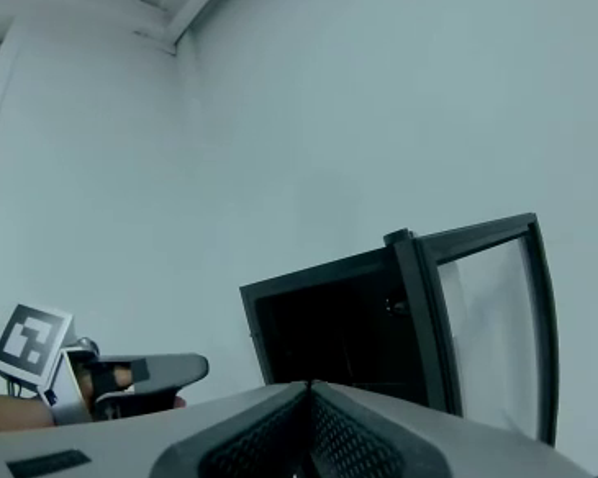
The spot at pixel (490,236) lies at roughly 32.5 centimetres from the camera.
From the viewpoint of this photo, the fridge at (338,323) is 68.2 centimetres away.
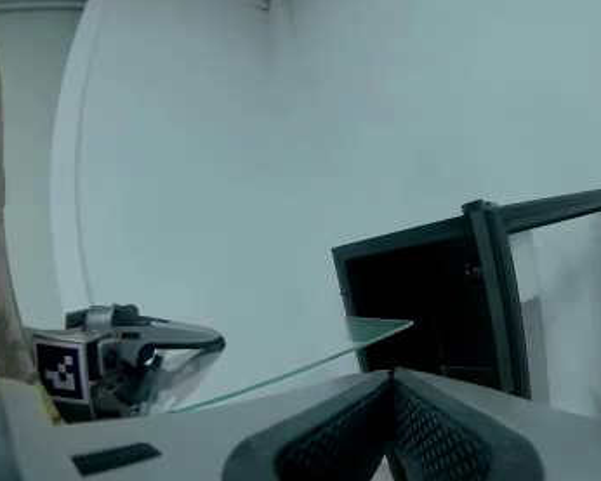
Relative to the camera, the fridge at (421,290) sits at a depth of 68.6 centimetres.
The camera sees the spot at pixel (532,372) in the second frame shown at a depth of 25.1 centimetres.
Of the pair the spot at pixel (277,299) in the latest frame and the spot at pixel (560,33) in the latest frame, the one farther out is the spot at pixel (277,299) in the latest frame.
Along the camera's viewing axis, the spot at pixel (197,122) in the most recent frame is 109.7 centimetres out.
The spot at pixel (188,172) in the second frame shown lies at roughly 106.3 centimetres from the camera.
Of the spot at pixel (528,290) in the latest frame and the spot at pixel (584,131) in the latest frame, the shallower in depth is the spot at pixel (528,290) in the latest frame.
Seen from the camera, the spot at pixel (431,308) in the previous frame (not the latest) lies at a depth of 26.6 centimetres.
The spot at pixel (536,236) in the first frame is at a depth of 38.3 centimetres.
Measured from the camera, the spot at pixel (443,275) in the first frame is 29.1 centimetres away.
